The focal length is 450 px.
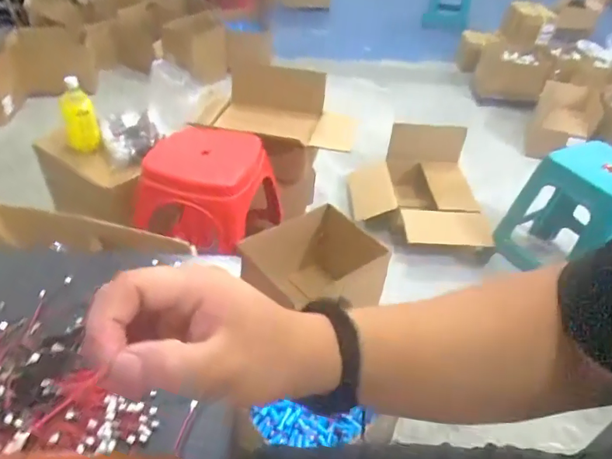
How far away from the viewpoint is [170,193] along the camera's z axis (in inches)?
42.47

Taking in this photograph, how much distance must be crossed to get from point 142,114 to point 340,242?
2.225 feet

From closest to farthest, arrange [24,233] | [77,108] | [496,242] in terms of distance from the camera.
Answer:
[24,233] < [77,108] < [496,242]

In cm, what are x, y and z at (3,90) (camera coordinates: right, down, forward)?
(-144.1, -66.4, 213.8)

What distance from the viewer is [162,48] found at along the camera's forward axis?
2356 mm

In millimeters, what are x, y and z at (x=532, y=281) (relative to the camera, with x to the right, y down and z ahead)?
(172, 39, 340)

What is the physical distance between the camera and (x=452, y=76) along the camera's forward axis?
2.62 metres

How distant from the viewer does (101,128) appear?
1225 mm

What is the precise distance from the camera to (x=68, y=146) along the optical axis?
118.7cm

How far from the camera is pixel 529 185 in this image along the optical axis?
1.37 m

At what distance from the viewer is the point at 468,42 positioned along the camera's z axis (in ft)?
7.42

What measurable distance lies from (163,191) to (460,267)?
0.99 m

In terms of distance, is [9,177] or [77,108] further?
[9,177]

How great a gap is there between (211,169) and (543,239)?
3.969ft

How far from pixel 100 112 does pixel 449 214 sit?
1.78 m

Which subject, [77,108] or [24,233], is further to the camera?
[77,108]

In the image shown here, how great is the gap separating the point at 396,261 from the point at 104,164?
0.93 m

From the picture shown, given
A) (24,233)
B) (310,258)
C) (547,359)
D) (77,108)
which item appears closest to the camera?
(547,359)

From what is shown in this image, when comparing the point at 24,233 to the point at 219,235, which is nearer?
the point at 24,233

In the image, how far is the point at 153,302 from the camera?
217mm

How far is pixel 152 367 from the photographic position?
0.656 feet

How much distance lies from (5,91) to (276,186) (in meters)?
1.66

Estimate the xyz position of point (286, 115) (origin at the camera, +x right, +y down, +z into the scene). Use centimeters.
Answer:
(-6.7, -39.0, 152.9)
